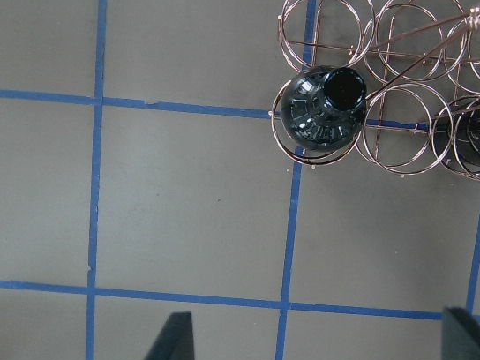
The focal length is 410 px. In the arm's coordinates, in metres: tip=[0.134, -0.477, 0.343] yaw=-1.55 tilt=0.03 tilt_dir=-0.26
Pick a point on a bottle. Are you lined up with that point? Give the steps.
Bottle: at (322, 101)
Spot straight below the gripper: (293, 196)
Gap right in the picture ~ 0.013 m
Gap up in the picture ~ 0.094 m
Picture right, in the arm's axes = (cos(yaw), sin(yaw)) = (cos(-1.55), sin(-1.55)) = (0.021, -1.000)
Picture up, in the arm's axes = (-sin(yaw), cos(yaw)) = (1.000, 0.021)
Move = gap right * picture right + gap up * picture up = 0.013 * (0.021, -1.000) + 0.094 * (1.000, 0.021) = (0.094, -0.011) m
New position = tip + move = (0.134, -0.477) + (0.094, -0.011) = (0.228, -0.488) m
Length of the move = sqrt(0.094**2 + (-0.011)**2) = 0.095 m
Lined up (within 0.02 m)? 0.095 >= 0.02, so no
